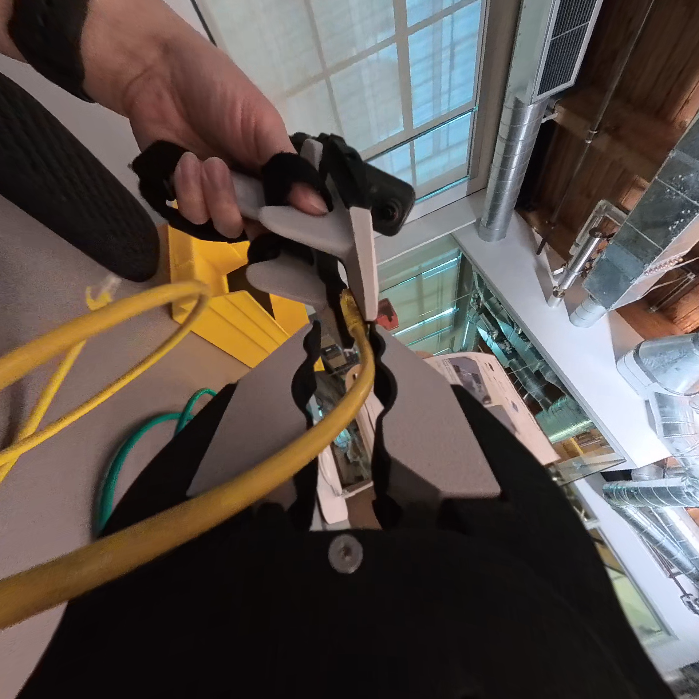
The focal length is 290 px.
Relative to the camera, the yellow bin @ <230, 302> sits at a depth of 13.8 inches.
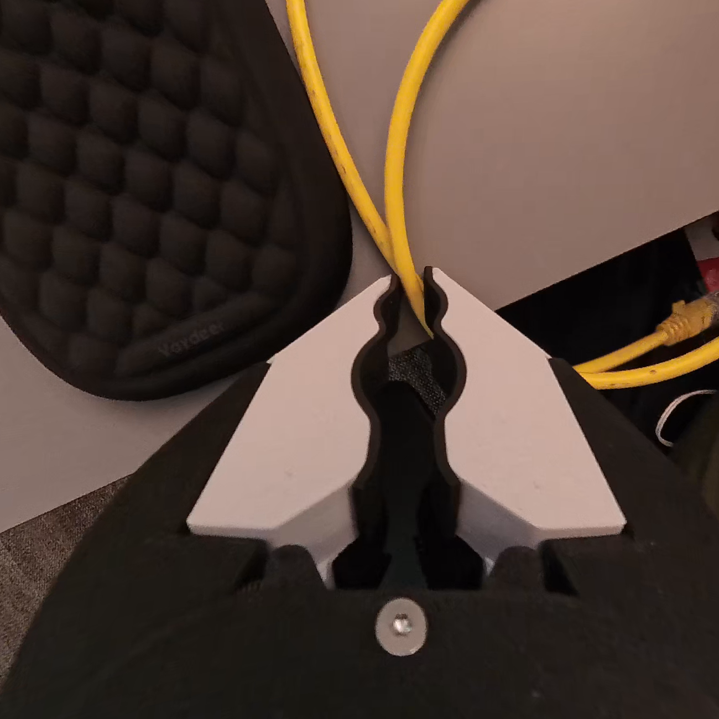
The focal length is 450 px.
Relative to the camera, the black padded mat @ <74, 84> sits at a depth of 5.4 inches.
